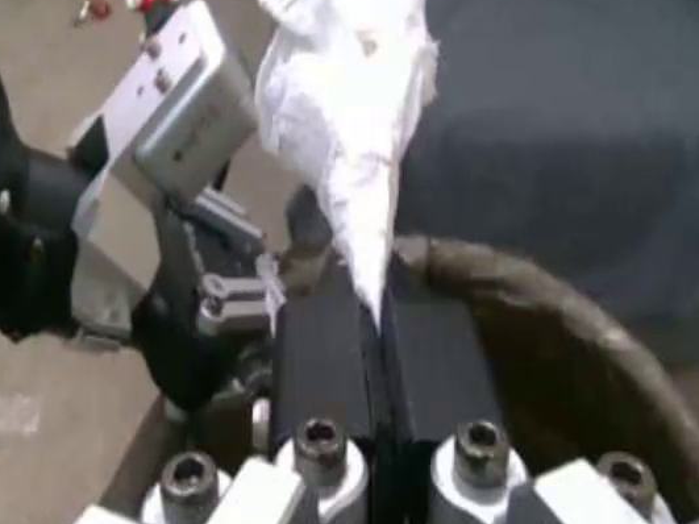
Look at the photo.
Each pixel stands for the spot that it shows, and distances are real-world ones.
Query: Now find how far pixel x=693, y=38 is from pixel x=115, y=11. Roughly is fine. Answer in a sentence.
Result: The actual distance between pixel x=115, y=11 and pixel x=693, y=38 is close to 4 feet.
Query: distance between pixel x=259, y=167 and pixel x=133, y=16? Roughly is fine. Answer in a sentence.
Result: Measured point to point, pixel x=259, y=167 and pixel x=133, y=16 are 2 feet apart.
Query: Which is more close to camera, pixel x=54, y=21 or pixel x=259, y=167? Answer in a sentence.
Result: Depth-wise, of pixel x=54, y=21 and pixel x=259, y=167, the nearer is pixel x=259, y=167.
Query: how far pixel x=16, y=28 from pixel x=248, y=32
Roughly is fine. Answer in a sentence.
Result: Measured point to point, pixel x=16, y=28 and pixel x=248, y=32 are 2 feet apart.
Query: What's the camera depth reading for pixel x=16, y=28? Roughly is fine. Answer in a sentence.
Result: The distance from the camera to pixel x=16, y=28 comes out to 5 feet.
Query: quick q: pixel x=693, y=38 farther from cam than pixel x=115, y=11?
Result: no
